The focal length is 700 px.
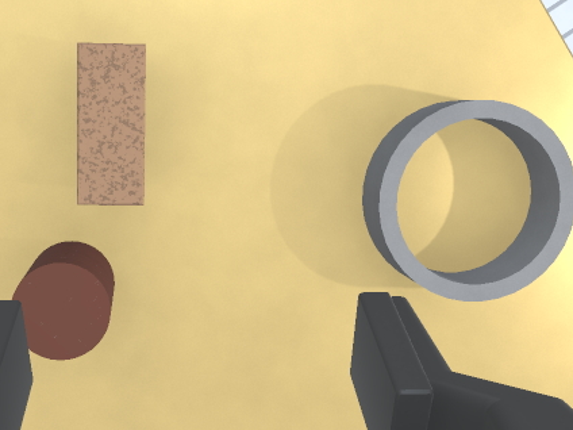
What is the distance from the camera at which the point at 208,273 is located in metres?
0.34

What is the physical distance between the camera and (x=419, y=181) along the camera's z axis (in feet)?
1.16

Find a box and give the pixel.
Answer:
(111, 123)

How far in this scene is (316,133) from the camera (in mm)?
338

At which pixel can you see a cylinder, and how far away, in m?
(66,300), 0.279 m

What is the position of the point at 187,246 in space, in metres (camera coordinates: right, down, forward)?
(-0.048, 0.015, 0.334)

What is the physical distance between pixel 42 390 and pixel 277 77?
0.614 feet

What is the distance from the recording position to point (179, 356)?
0.34 meters

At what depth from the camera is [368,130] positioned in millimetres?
343

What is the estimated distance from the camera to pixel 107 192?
263 mm

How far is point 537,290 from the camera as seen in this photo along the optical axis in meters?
0.37

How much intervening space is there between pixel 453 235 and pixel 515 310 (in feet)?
0.17

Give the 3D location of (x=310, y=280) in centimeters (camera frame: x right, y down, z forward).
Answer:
(1.1, 3.2, 34.9)

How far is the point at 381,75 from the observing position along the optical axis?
0.34 metres
